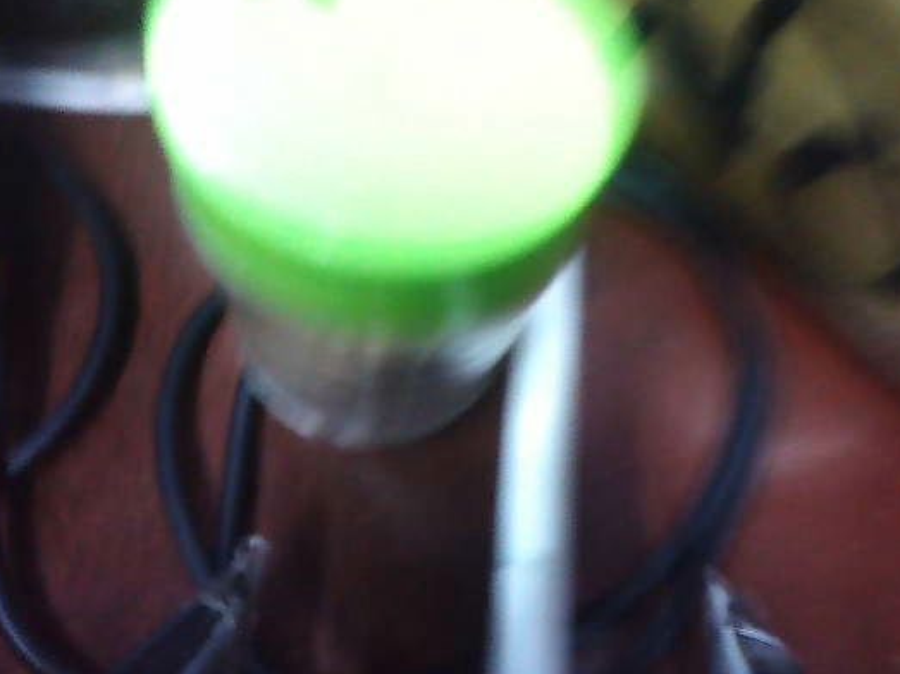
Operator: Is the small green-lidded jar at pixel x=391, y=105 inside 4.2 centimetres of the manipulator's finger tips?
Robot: no
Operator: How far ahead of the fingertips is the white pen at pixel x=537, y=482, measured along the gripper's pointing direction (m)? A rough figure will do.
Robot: 0.03 metres
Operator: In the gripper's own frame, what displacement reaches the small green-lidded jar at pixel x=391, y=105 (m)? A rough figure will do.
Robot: left 0.01 metres, up 0.06 metres, forward 0.01 metres
